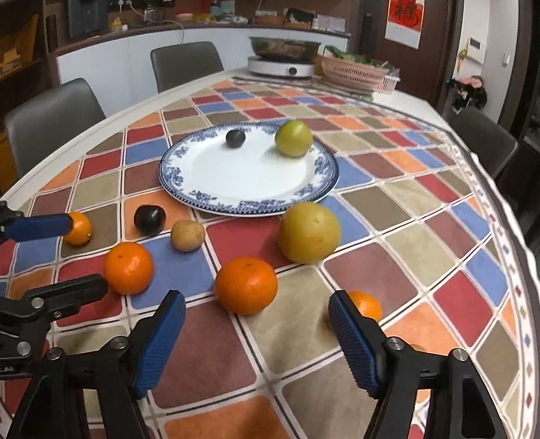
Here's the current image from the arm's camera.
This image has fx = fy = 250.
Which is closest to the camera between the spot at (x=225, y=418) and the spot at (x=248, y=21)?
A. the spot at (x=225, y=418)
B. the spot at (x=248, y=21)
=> A
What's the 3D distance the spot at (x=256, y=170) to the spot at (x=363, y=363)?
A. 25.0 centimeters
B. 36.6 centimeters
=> A
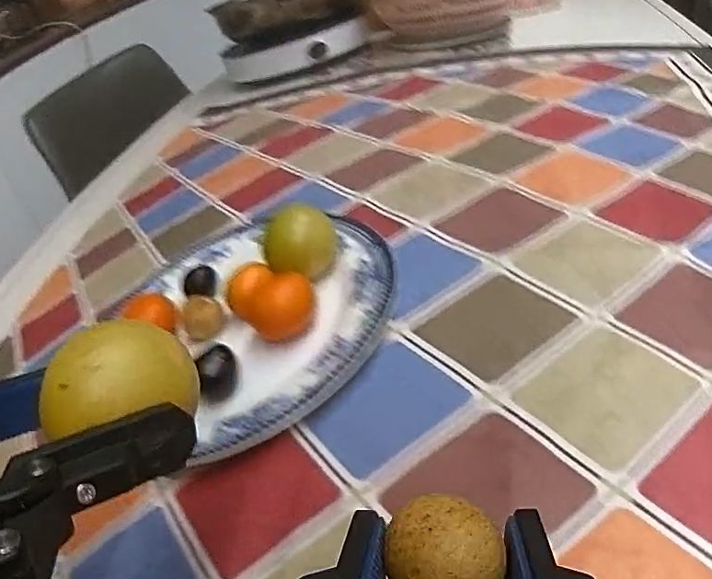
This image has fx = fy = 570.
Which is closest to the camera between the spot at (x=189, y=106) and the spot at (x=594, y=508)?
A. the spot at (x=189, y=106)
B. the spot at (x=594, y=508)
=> B
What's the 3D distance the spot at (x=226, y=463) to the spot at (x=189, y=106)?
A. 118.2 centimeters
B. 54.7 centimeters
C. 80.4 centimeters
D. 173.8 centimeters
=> C
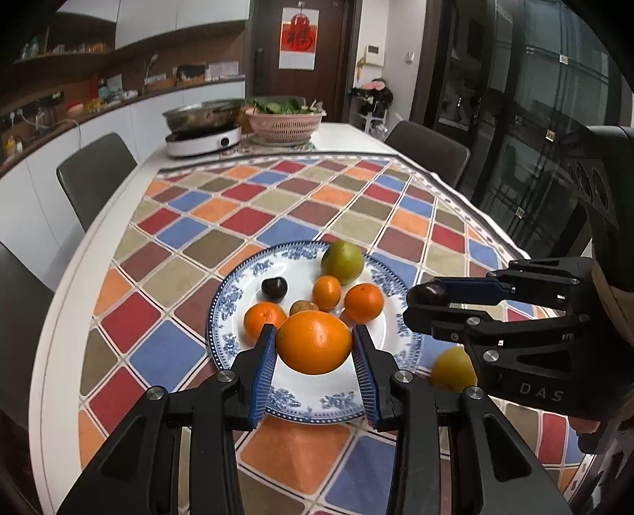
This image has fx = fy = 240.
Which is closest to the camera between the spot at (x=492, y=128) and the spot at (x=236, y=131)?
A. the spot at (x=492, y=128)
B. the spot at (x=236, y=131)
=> B
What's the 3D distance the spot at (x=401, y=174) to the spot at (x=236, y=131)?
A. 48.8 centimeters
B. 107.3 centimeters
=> A
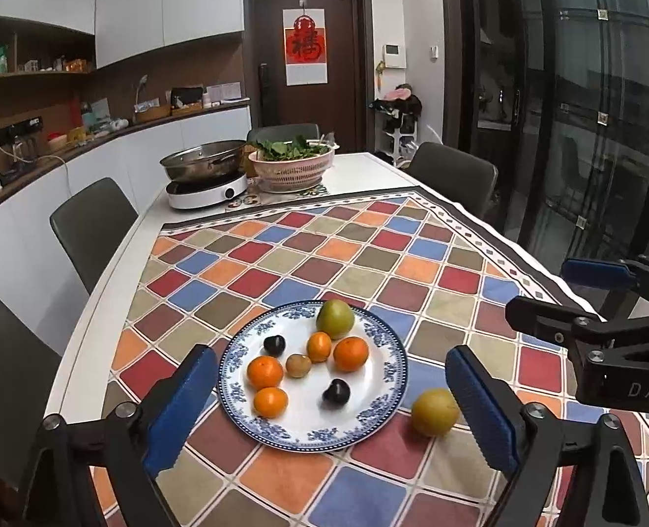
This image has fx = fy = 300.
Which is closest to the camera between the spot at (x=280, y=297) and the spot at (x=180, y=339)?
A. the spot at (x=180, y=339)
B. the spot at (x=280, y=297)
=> A
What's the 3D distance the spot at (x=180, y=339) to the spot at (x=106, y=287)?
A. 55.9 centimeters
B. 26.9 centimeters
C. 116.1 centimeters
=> B
